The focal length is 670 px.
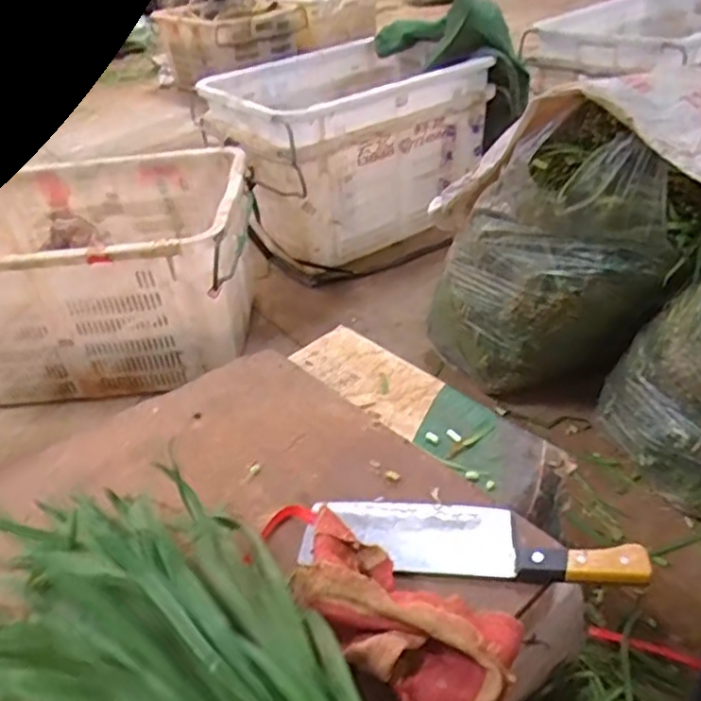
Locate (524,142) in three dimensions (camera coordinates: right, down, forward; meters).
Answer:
(0.255, -0.305, 0.975)

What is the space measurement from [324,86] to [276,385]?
128.3cm

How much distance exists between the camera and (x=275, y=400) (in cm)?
72.0

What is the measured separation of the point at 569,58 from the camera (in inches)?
68.26

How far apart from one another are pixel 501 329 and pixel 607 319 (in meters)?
0.17

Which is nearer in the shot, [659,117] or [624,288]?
[659,117]

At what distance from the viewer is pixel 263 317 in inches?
60.70

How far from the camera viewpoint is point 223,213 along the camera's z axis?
1.17 meters

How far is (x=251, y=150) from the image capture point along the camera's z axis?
1533mm

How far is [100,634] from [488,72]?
5.075ft

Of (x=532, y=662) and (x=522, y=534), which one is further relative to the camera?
(x=532, y=662)

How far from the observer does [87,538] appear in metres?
0.48

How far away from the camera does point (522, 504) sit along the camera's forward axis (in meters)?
0.60

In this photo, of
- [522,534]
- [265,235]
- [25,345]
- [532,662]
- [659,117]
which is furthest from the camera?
[265,235]

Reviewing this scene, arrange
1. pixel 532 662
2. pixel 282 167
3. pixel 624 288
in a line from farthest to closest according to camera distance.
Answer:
pixel 282 167 → pixel 624 288 → pixel 532 662

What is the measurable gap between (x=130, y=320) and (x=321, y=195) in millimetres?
536

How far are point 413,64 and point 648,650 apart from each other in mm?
1514

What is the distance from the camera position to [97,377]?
1.30m

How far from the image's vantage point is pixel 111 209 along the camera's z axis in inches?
58.73

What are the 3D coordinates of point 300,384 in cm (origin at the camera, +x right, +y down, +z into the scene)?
(-5.5, 3.7, 73.4)

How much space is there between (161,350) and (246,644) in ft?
3.10

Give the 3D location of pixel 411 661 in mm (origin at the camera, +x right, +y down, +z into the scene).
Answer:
(42, 213, 455)
